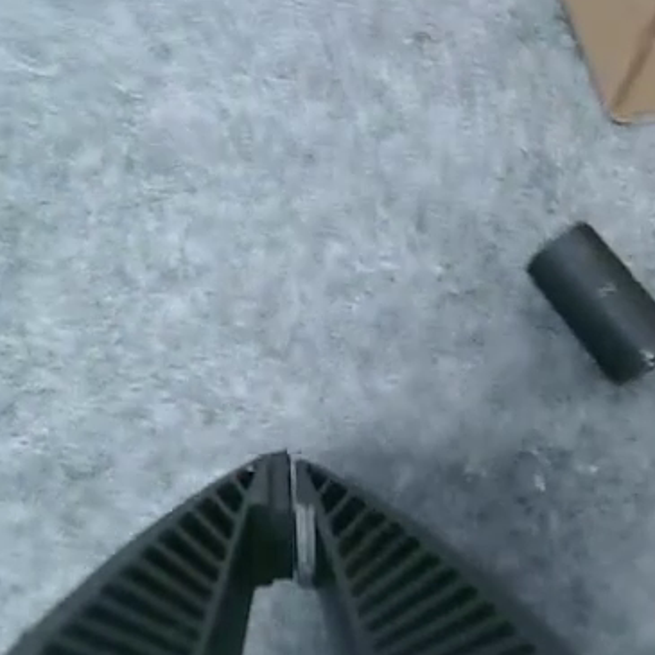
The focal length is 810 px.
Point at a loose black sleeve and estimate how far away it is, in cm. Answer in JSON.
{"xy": [603, 302], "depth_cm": 17.6}
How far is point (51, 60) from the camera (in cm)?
21.8
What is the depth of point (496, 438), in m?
0.18
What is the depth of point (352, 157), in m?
0.21
